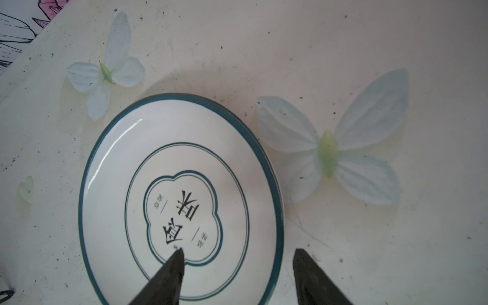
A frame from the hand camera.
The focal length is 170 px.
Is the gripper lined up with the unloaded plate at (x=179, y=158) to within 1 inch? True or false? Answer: false
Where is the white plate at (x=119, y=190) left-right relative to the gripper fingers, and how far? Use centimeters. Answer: left 10.7
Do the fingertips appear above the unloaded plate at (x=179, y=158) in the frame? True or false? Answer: false
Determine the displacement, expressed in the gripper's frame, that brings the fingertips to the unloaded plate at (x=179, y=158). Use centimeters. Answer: left 4.7, up 2.6, forward 6.5
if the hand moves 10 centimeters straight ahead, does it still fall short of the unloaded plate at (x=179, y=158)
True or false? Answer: false
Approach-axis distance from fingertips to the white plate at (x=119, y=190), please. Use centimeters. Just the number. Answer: 6.7
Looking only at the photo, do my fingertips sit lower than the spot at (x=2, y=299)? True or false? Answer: false
